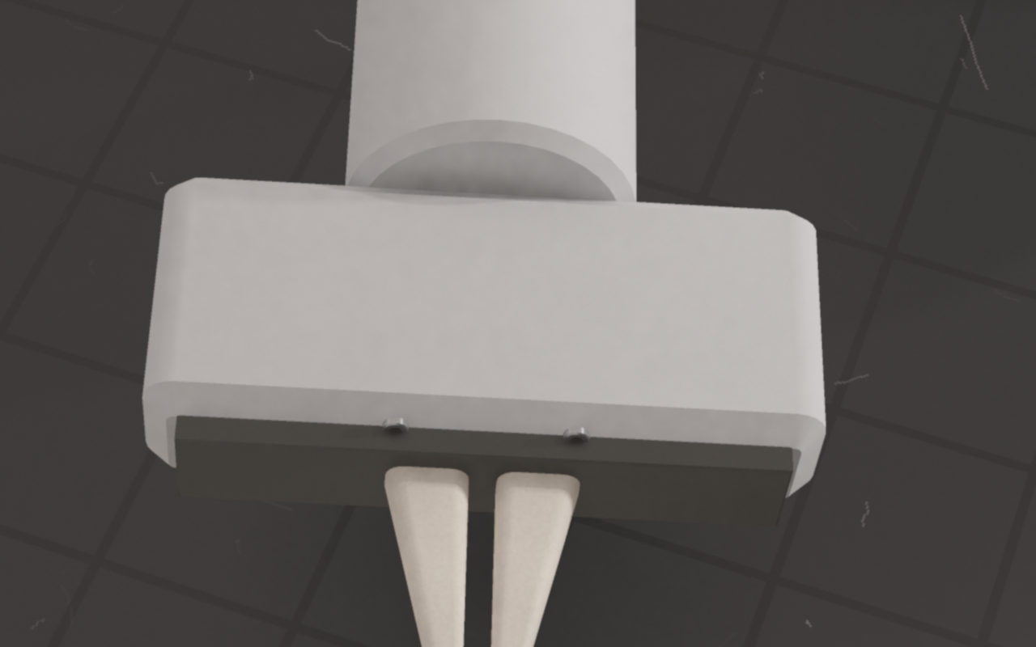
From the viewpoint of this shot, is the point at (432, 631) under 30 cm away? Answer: no
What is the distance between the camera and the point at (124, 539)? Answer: 75.2 cm
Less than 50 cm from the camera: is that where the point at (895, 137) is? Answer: no
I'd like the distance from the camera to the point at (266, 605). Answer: 74.1 cm
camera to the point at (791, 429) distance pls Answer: 52.9 cm
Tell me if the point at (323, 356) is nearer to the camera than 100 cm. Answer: yes
